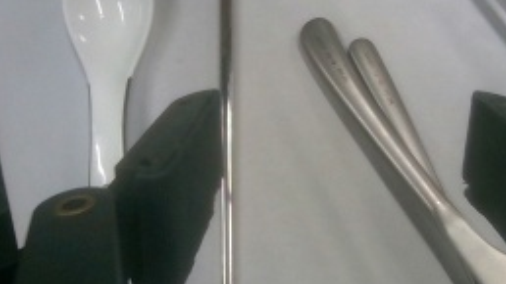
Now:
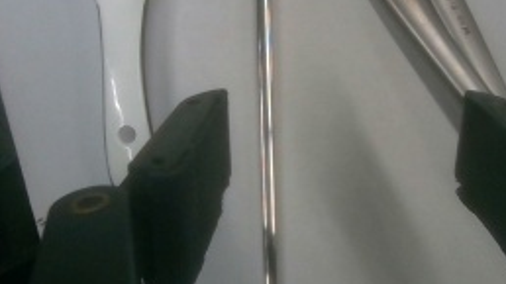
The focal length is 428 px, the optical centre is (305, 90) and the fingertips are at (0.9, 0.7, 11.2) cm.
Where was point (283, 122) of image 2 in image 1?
[240, 182]
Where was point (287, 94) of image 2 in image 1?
[244, 158]
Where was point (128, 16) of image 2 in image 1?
[114, 92]
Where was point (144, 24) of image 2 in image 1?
[126, 99]
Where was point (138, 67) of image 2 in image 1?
[120, 135]
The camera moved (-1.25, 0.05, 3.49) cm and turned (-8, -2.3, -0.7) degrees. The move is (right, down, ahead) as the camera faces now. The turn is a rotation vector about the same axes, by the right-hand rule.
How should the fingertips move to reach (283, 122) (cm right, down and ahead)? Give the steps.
Match in image 1: (240, 182)
Lens distortion: small
With the camera's turn undone = (240, 182) rotated by (8, 2.3, 0.7) degrees = (258, 120)
Disparity in x = 258 − 283 = -25 px
Pixels from centre = 258 − 305 = -47 px
Depth = (focal length × move right − pixels from centre × move ahead) / disparity = (428 × (-1.25) − (-47) × 3.49) / (-25) = (-535 − (-164.03)) / (-25) = -370.97 / (-25) = 14.8 cm
Right of the camera = (x − centre x) × depth / focal length = (283 − 305) × 14.8 / 428 = -0.8 cm
Down from the camera = (y − centre y) × depth / focal length = (122 − 90) × 14.8 / 428 = 1.1 cm
From the fingertips = (right, down, depth) − fingertips = (-0.8, 1.1, 14.8) − (0.9, 0.7, 11.2) = (-1.7, 0.4, 3.6) cm
Is that point where the fingertips would close? no
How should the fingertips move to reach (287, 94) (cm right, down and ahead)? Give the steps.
Match in image 1: (244, 158)
Lens distortion: small
With the camera's turn undone = (244, 158) rotated by (8, 2.3, 0.7) degrees = (262, 97)
Disparity in x = 262 − 287 = -25 px
Pixels from centre = 262 − 305 = -43 px
Depth = (focal length × move right − pixels from centre × move ahead) / disparity = (428 × (-1.25) − (-43) × 3.49) / (-25) = (-535 − (-150.07)) / (-25) = -384.93 / (-25) = 15.4 cm
Right of the camera = (x − centre x) × depth / focal length = (287 − 305) × 15.4 / 428 = -0.6 cm
Down from the camera = (y − centre y) × depth / focal length = (94 − 90) × 15.4 / 428 = 0.1 cm
From the fingertips = (right, down, depth) − fingertips = (-0.6, 0.1, 15.4) − (0.9, 0.7, 11.2) = (-1.5, -0.6, 4.2) cm
Is that point where the fingertips would close? no
